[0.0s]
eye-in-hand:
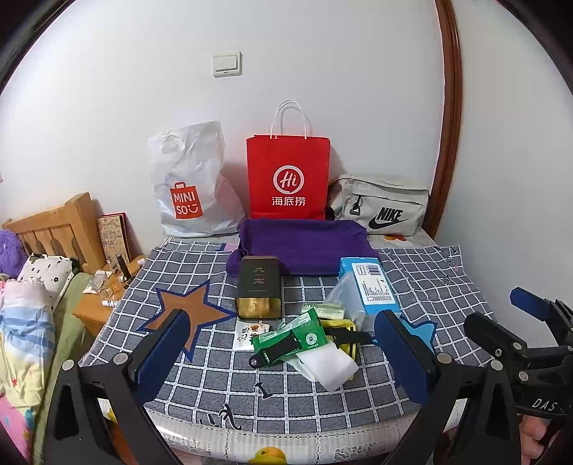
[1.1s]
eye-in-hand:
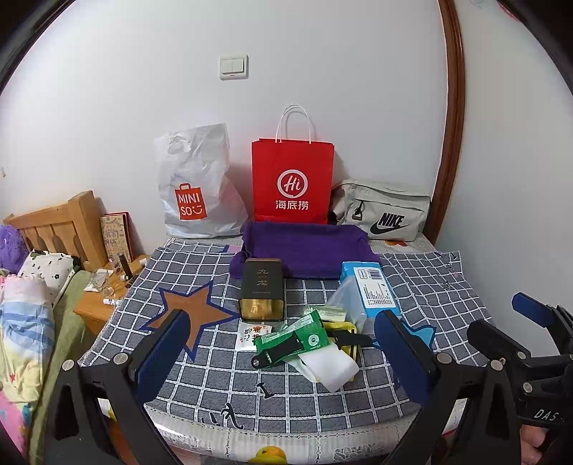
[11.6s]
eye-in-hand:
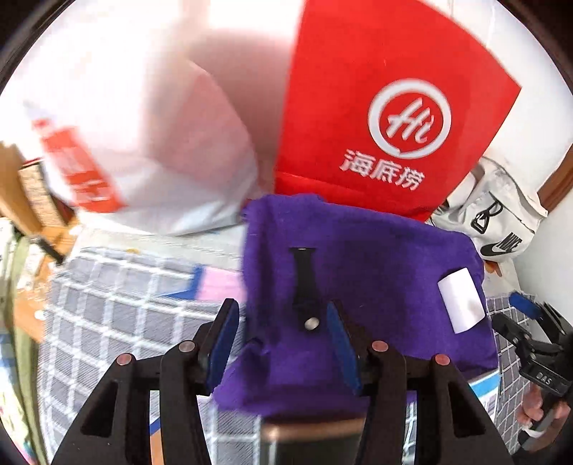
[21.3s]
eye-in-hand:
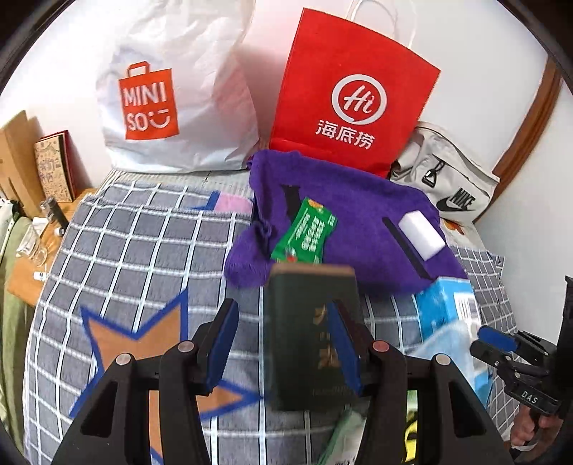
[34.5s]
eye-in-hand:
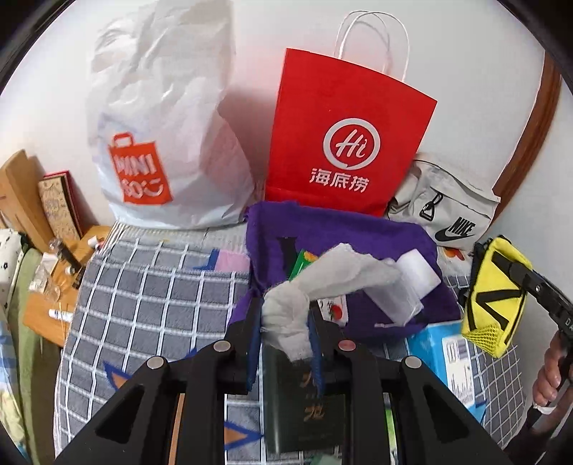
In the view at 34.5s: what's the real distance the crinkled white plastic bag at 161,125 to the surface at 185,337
approximately 237 mm
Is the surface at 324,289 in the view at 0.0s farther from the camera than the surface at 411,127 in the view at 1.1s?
no
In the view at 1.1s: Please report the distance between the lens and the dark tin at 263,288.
approximately 383 mm
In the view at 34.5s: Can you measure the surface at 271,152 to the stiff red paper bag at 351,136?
approximately 117 mm
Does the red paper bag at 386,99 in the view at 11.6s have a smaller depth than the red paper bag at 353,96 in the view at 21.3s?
yes
